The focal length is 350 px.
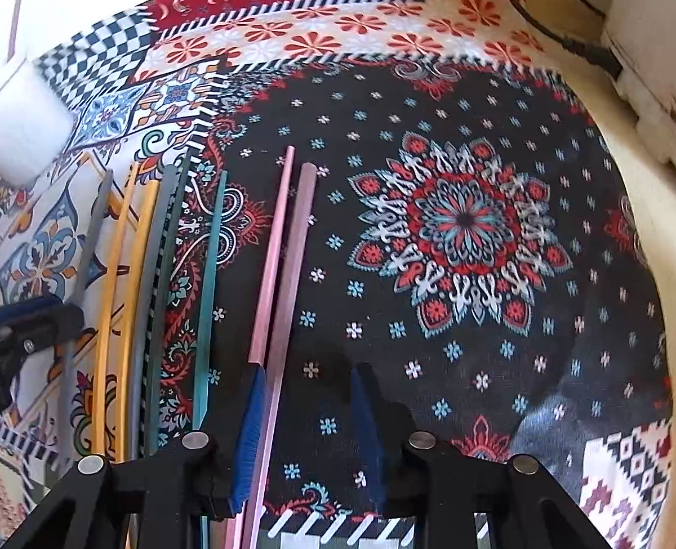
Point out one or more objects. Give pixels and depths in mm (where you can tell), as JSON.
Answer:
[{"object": "darker pink chopstick", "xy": [297, 266], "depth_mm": 146}, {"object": "black cable", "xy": [588, 52]}]

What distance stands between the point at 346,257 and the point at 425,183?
0.175 feet

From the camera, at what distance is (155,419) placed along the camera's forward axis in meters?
0.121

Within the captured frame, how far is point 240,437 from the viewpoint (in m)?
0.077

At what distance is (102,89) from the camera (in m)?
0.226

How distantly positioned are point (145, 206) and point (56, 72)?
0.321 meters

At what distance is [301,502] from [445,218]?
5.18 inches

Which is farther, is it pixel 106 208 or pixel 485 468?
pixel 106 208

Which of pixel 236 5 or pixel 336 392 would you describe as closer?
pixel 336 392

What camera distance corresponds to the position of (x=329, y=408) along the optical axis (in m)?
0.123

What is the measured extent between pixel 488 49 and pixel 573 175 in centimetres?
12.3

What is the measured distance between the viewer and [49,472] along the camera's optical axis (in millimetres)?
111

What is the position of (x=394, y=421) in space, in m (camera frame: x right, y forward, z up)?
(0.016, 0.086, -0.039)

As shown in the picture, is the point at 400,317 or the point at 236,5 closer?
the point at 400,317

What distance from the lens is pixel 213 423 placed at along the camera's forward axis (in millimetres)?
81

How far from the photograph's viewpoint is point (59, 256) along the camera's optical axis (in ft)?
0.524

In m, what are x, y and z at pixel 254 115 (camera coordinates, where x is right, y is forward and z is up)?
(-0.046, 0.184, 0.093)

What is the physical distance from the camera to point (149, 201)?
0.531 feet
